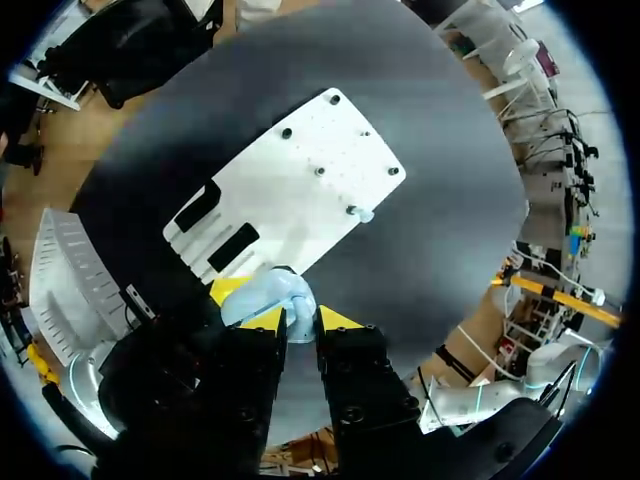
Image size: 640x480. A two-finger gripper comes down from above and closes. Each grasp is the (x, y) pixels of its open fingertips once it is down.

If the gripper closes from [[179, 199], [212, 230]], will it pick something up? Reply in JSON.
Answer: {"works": true}

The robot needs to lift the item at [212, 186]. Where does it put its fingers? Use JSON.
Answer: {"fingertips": [[191, 193], [214, 221]]}

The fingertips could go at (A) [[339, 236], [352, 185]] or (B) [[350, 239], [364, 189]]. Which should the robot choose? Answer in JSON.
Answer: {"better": "B", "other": "slips"}

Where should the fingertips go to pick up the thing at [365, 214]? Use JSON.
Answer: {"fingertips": [[350, 227], [362, 200]]}

